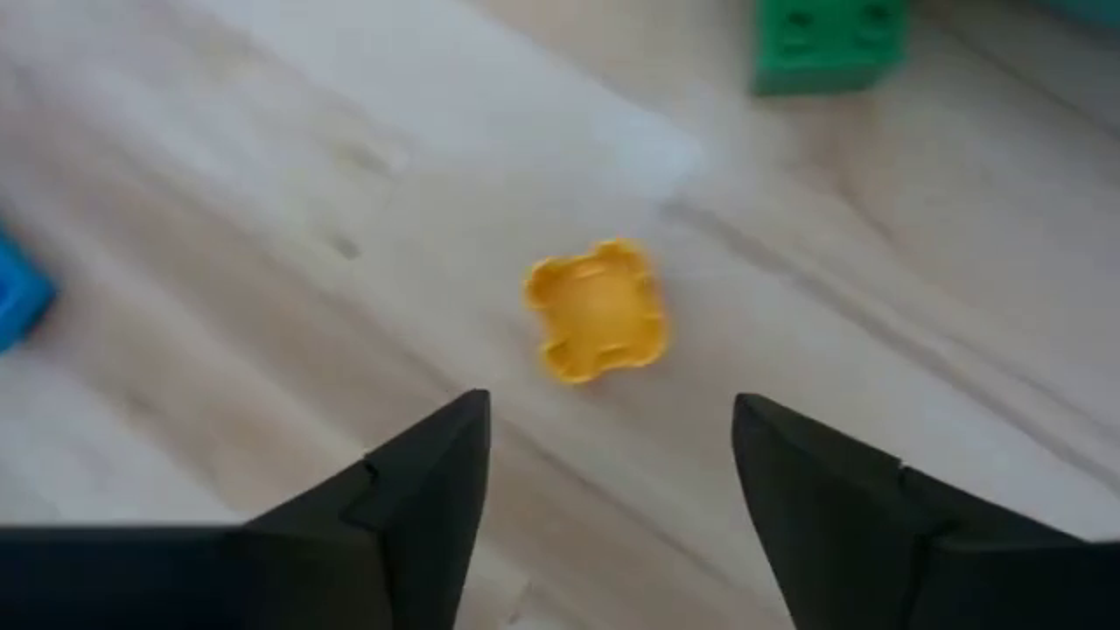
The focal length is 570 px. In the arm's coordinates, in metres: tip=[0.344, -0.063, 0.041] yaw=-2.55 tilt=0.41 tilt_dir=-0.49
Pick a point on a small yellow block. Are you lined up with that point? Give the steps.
Small yellow block: pixel (592, 296)
Spot straight below the gripper: (635, 382)
Offset right in the image: about -0.010 m
Offset up in the image: about 0.024 m
Image right, in the arm's axes = (cos(yaw), sin(yaw)) = (cos(-2.55), sin(-2.55)) = (-0.830, -0.558)
Image up, in the arm's axes = (-sin(yaw), cos(yaw)) = (0.558, -0.830)
Move = offset right * image right + offset up * image up = -0.010 * (-0.830, -0.558) + 0.024 * (0.558, -0.830) = (0.022, -0.014) m
New position = tip + move = (0.344, -0.063) + (0.022, -0.014) = (0.366, -0.077) m
Distance to move = sqrt(0.022^2 + (-0.014)^2) = 0.026 m
Lined up (within 0.02 m)? 0.026 >= 0.02, so no
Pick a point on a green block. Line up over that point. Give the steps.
Green block: pixel (830, 42)
Spot straight below the gripper: (635, 382)
Offset right in the image: about 0.046 m
Offset up in the image: about 0.083 m
Image right, in the arm's axes = (cos(yaw), sin(yaw)) = (cos(-2.55), sin(-2.55)) = (-0.830, -0.558)
Image up, in the arm's axes = (-sin(yaw), cos(yaw)) = (0.558, -0.830)
Move = offset right * image right + offset up * image up = 0.046 * (-0.830, -0.558) + 0.083 * (0.558, -0.830) = (0.008, -0.095) m
New position = tip + move = (0.344, -0.063) + (0.008, -0.095) = (0.352, -0.158) m
Distance to move = sqrt(0.008^2 + (-0.095)^2) = 0.095 m
Lined up before moving (within 0.02 m)? 0.095 >= 0.02, so no
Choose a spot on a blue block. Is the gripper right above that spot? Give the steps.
Blue block: pixel (25, 286)
Spot straight below the gripper: (635, 382)
Offset right in the image: about -0.199 m
Offset up in the image: about 0.029 m
Image right, in the arm's axes = (cos(yaw), sin(yaw)) = (cos(-2.55), sin(-2.55)) = (-0.830, -0.558)
Image up, in the arm's axes = (-sin(yaw), cos(yaw)) = (0.558, -0.830)
Move = offset right * image right + offset up * image up = -0.199 * (-0.830, -0.558) + 0.029 * (0.558, -0.830) = (0.181, 0.087) m
New position = tip + move = (0.344, -0.063) + (0.181, 0.087) = (0.525, 0.024) m
Distance to move = sqrt(0.181^2 + 0.087^2) = 0.201 m
Lined up (within 0.02 m)? 0.201 >= 0.02, so no
